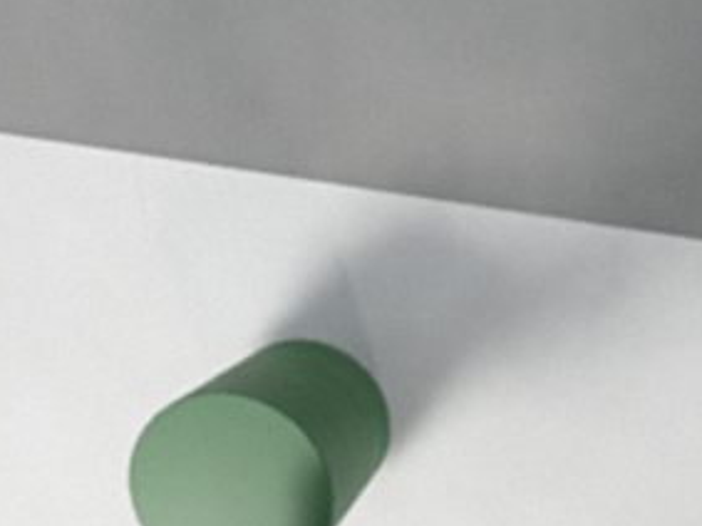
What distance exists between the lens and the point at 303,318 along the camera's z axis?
198 millimetres

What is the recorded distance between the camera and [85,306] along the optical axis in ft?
0.70

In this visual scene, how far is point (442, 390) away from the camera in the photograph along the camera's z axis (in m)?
0.19

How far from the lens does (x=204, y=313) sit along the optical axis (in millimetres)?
205

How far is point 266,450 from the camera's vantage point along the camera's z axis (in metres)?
0.16

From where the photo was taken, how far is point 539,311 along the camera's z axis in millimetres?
181

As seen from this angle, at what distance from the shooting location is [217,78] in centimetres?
19.6

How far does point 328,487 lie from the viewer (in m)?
0.16

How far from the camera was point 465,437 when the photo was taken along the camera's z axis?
0.626 ft
